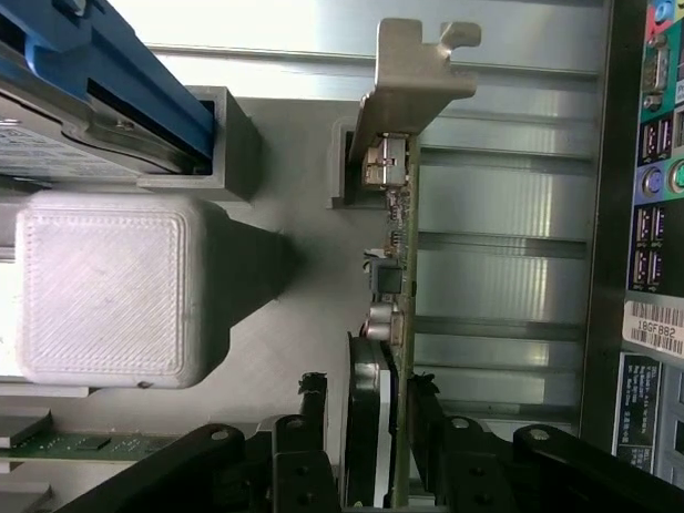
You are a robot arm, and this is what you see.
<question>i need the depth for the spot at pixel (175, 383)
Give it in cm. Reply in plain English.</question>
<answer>Seen from the camera, the spot at pixel (175, 383) lies at a depth of 6.1 centimeters.</answer>
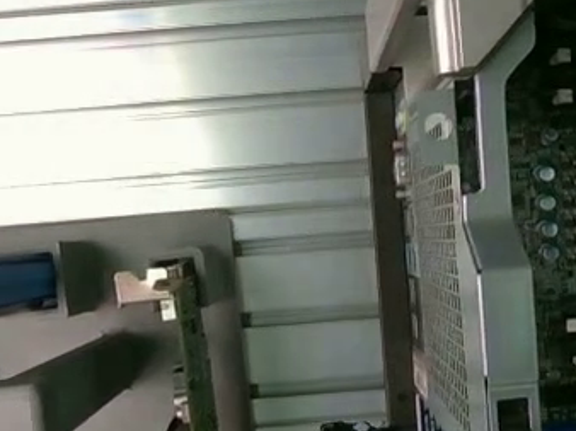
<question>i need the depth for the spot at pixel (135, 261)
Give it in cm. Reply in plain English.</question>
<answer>Seen from the camera, the spot at pixel (135, 261) lies at a depth of 36.6 centimeters.</answer>
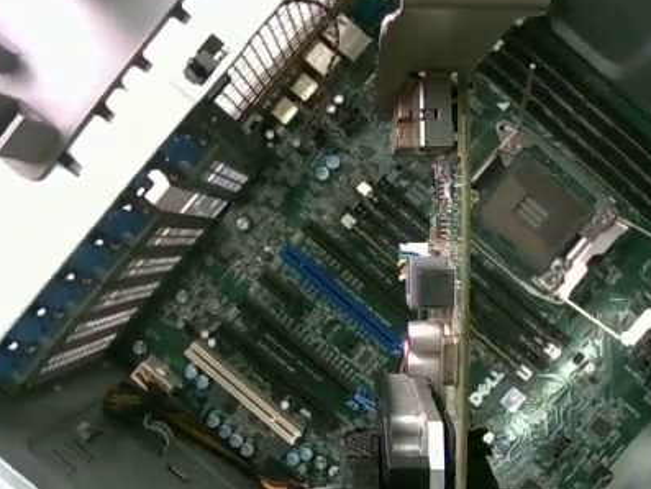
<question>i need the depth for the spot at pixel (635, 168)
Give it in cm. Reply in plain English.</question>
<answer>Seen from the camera, the spot at pixel (635, 168) lies at a depth of 37.8 centimeters.</answer>
